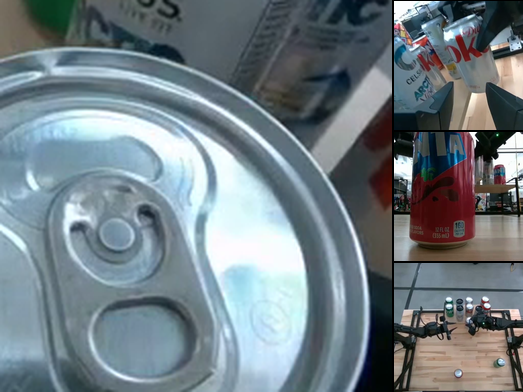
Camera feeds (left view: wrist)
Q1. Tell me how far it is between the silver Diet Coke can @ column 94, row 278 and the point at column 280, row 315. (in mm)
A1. 20 mm or so.

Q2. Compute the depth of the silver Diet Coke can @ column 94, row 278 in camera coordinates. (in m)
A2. It's 0.065 m away.

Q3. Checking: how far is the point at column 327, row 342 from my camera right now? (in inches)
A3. Estimated at 2.9 in.

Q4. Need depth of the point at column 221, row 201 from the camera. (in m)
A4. Approximately 0.077 m.

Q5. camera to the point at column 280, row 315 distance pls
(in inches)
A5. It's roughly 2.9 in from the lens.

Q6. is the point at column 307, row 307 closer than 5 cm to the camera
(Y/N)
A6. N

